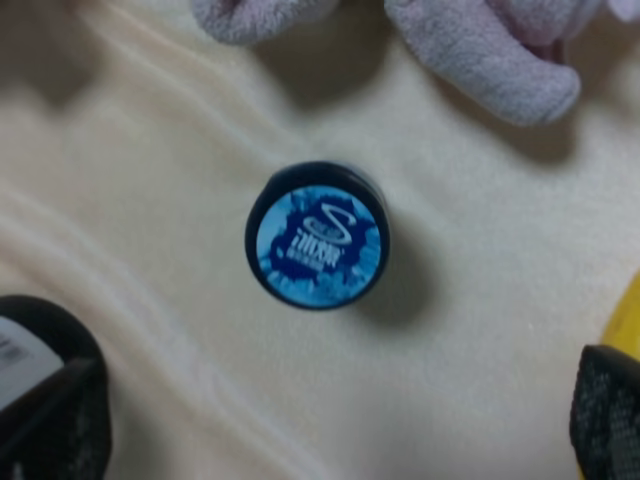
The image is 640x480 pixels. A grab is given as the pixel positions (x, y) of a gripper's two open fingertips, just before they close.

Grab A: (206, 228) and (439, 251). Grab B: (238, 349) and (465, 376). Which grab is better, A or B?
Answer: A

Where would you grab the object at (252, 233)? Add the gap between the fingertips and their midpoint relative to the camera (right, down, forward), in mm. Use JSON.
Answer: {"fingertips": [[240, 180], [405, 283]], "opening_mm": 70, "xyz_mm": [2, -4, 217]}

